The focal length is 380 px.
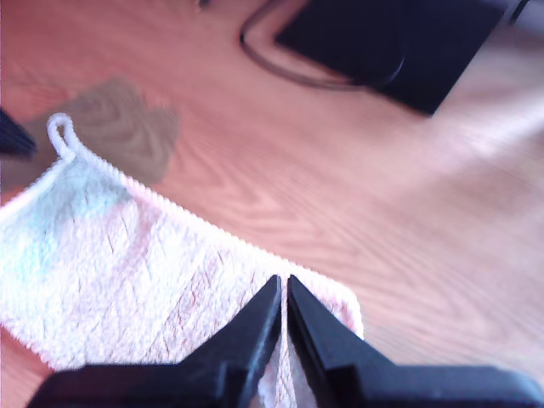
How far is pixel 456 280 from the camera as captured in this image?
0.922 ft

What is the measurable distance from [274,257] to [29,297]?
0.600ft

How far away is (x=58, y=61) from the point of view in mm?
411

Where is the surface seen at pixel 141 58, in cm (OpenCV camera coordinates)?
(-14.4, -15.6, 40.8)

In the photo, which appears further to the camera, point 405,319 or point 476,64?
point 476,64

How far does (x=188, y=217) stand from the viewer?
0.31 meters

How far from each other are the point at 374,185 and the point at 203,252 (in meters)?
0.15

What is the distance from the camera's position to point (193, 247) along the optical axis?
0.986 ft

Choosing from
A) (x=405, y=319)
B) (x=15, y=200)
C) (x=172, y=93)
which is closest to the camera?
(x=405, y=319)

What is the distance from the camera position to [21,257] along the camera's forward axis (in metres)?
0.30

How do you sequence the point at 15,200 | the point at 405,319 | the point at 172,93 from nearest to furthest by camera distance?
1. the point at 405,319
2. the point at 15,200
3. the point at 172,93

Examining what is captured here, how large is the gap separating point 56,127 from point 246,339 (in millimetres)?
355

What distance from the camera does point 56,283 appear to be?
0.29 metres

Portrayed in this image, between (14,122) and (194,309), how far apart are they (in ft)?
0.54

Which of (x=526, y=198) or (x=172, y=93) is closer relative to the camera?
(x=526, y=198)

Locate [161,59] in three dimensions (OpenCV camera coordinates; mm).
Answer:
(-123, -154, 406)

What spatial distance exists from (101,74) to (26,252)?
0.648 ft

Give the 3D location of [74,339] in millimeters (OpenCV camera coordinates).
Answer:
(-140, 92, 266)

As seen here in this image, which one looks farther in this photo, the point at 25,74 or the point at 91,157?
the point at 25,74

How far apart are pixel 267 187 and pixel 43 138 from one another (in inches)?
8.55

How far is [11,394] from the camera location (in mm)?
252

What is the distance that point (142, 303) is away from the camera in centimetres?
28.0

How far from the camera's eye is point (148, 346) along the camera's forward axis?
26.5cm
